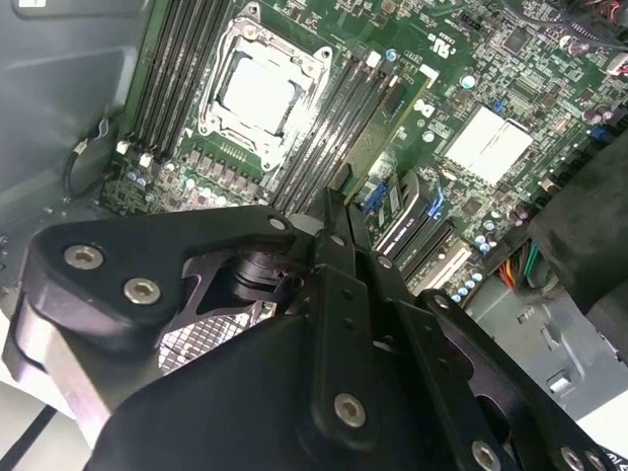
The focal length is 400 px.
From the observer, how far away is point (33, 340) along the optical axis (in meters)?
0.072

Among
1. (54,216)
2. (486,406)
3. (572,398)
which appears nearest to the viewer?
(486,406)

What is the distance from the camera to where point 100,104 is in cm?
28.6

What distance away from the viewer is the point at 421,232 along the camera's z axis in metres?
0.329

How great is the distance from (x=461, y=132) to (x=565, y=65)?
0.243 ft

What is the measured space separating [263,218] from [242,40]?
0.674 feet

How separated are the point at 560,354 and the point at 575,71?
180mm

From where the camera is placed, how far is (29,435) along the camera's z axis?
4.330 feet

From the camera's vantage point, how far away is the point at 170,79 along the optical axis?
295mm

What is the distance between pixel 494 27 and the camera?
0.832 ft

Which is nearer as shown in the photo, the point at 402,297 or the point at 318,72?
the point at 402,297

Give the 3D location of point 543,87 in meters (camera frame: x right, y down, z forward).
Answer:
(0.153, -0.099, 0.266)

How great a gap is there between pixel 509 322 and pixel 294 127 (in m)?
0.216

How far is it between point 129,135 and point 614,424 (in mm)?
367

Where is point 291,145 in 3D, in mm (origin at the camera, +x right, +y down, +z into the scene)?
(-17, -69, 306)

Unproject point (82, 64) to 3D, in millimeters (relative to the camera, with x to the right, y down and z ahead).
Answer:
(-140, -104, 239)

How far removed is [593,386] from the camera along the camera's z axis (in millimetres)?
214

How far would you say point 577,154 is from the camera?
28.1 centimetres

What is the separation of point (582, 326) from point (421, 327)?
0.199 meters

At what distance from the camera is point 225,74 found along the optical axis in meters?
0.284

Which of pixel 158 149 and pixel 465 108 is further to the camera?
pixel 158 149

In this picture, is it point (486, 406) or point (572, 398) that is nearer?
point (486, 406)

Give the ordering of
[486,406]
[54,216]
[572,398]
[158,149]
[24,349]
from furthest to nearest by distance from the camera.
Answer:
[158,149] > [54,216] > [572,398] > [486,406] > [24,349]
